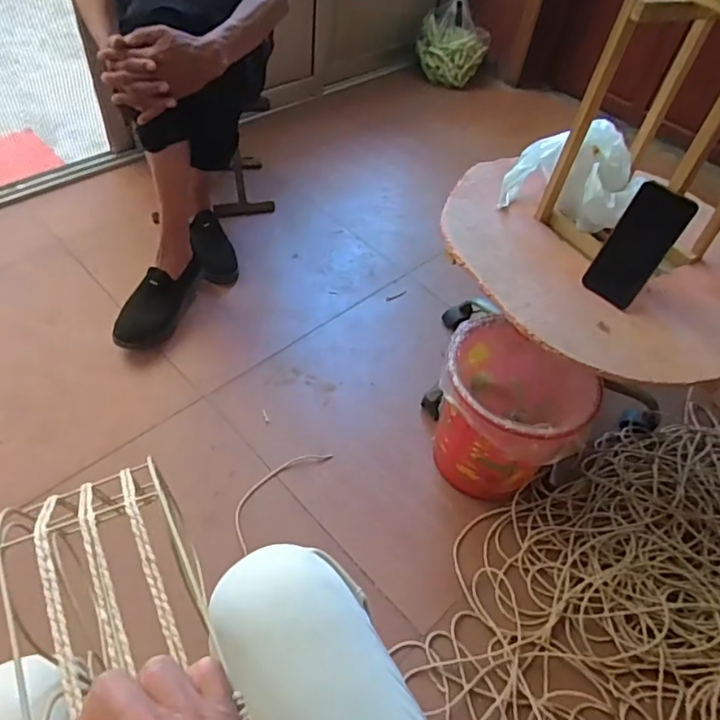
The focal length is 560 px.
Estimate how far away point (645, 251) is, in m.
0.743
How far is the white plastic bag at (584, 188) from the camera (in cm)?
87.8
